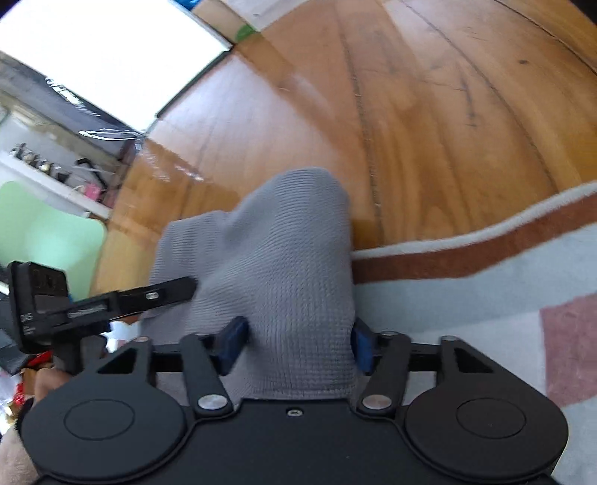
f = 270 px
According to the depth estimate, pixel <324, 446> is 1.8 inches from the camera.
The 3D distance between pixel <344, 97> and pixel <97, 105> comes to 70.0 inches.
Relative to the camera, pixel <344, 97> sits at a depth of 11.0 inches.
